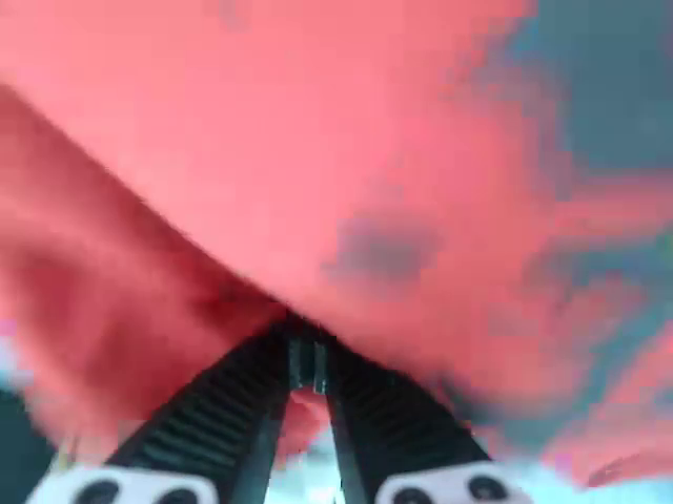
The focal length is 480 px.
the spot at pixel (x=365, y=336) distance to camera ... 10.8 cm
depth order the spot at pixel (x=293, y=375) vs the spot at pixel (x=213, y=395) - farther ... the spot at pixel (x=293, y=375)
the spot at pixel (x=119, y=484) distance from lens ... 7.2 cm
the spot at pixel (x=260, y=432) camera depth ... 9.0 cm
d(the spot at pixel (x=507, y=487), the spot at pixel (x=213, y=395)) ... 5.6 cm
